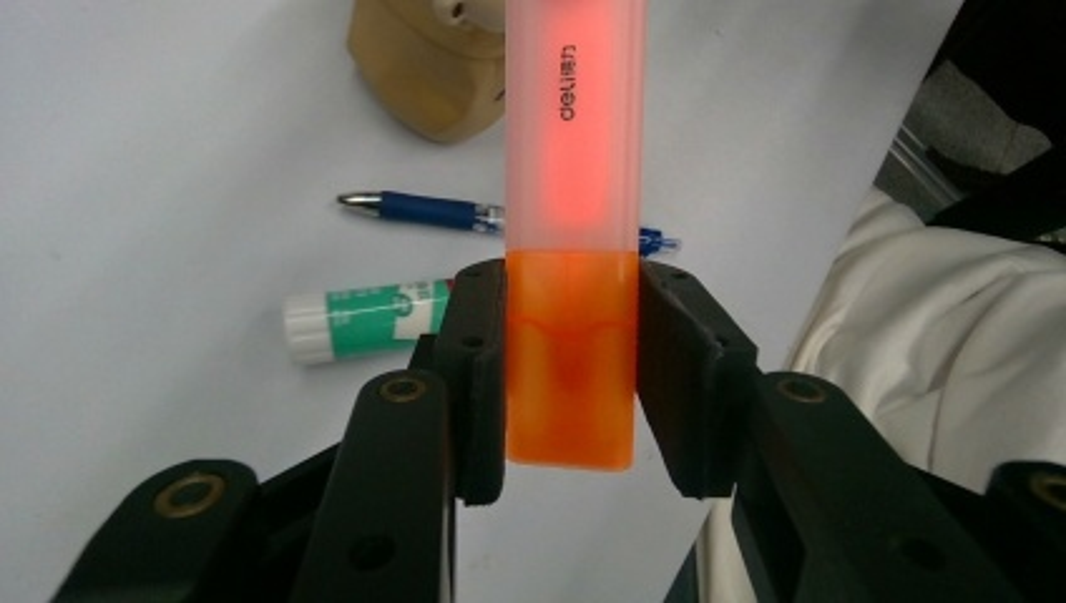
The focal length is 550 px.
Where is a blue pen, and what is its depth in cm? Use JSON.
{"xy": [390, 207], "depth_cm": 21.4}
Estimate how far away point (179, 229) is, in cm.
19.9
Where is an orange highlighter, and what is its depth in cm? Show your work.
Pixel: (574, 38)
Edges: (506, 234), (629, 234)
Span in the image = 629 - 506 = 123 px
Actual span ≈ 2.0 cm
Depth = focal length · actual span / span in the image = 550 · 2.0 / 123 = 8.9 cm
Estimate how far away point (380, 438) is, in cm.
6.2
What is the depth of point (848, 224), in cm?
29.9
